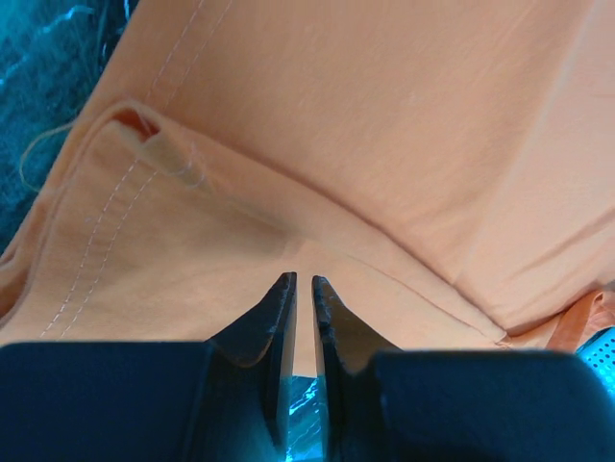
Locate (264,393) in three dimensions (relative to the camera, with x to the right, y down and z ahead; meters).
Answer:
(-0.007, 0.026, 0.062)

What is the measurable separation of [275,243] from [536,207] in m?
0.178

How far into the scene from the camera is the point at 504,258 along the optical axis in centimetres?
25.8

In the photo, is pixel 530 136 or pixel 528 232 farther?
pixel 528 232

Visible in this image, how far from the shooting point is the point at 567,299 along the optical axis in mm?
389

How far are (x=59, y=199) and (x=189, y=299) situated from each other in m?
0.063

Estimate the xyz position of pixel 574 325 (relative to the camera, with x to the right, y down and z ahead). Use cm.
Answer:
(29.7, 10.2, 41.5)

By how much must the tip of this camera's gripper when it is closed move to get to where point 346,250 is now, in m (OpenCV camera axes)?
(0.018, -0.012, 0.015)

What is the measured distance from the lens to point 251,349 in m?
0.074

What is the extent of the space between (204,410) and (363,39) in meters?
0.116

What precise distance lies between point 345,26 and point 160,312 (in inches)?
4.76

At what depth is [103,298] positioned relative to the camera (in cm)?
12.9

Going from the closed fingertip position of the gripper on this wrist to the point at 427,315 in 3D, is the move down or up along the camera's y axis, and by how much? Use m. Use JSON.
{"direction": "down", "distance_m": 0.035}

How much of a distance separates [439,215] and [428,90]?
2.79 inches

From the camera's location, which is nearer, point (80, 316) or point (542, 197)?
point (80, 316)

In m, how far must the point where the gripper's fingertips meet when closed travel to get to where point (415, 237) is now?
0.075

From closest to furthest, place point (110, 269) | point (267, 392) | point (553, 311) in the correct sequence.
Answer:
1. point (267, 392)
2. point (110, 269)
3. point (553, 311)

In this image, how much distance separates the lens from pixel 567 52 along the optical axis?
15.9 cm

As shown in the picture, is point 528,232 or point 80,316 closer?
point 80,316

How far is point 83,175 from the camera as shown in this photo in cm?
10.0

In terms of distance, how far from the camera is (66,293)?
12.0 centimetres

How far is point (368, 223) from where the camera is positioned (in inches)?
6.83

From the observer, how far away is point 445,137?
0.520ft

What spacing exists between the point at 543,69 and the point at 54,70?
0.179m

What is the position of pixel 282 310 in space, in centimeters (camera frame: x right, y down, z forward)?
(-0.7, 2.1, 10.4)

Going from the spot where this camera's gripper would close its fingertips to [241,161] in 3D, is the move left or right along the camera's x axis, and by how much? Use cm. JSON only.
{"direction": "left", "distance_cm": 2.0}

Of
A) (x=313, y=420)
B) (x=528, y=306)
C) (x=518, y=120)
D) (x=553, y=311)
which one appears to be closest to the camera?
(x=518, y=120)
